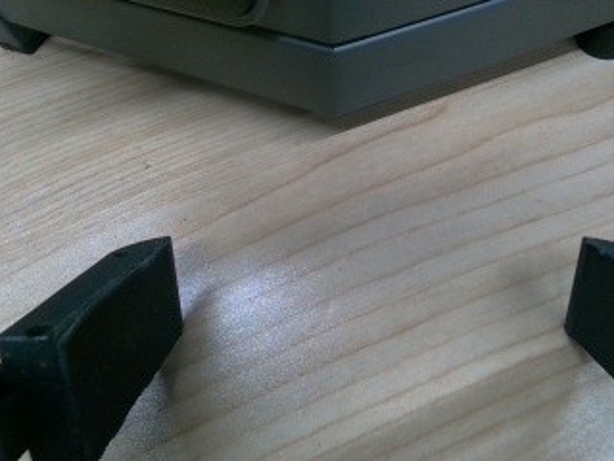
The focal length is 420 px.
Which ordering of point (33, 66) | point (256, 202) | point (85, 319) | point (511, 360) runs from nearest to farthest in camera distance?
point (85, 319) → point (511, 360) → point (256, 202) → point (33, 66)

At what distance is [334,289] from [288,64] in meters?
0.057

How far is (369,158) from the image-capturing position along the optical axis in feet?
0.401

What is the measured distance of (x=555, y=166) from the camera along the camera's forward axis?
4.64 inches

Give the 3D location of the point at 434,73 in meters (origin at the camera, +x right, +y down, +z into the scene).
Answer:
(0.035, -0.043, 0.112)

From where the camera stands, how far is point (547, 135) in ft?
0.403

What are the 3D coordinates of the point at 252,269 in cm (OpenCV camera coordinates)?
(-1.4, 1.0, 10.9)

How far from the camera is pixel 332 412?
92 mm

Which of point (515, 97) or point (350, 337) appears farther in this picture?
point (515, 97)

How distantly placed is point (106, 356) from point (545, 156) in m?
0.123

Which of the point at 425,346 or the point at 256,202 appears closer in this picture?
the point at 425,346

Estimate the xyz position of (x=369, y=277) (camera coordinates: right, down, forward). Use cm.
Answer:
(1.6, 1.2, 10.6)

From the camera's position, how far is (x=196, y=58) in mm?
115

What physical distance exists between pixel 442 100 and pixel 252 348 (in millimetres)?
95

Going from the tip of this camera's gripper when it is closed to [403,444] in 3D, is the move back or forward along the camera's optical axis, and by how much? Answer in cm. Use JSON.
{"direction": "back", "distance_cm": 2.4}

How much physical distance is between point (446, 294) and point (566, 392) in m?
0.034

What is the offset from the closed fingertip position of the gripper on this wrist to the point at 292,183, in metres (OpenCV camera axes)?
(-0.020, -0.021, 0.007)

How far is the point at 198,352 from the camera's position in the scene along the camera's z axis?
0.328 ft

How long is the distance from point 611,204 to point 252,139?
10.5 centimetres

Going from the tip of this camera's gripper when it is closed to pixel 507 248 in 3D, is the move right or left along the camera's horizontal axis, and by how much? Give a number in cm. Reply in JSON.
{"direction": "right", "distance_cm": 3.7}

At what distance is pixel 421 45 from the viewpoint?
101 millimetres

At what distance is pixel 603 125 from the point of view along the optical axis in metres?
0.124

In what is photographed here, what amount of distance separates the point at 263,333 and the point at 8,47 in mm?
136

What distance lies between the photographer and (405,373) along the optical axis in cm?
9.5

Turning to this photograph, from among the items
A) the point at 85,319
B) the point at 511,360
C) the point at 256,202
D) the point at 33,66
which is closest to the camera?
the point at 85,319

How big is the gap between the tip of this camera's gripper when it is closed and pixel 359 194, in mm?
18
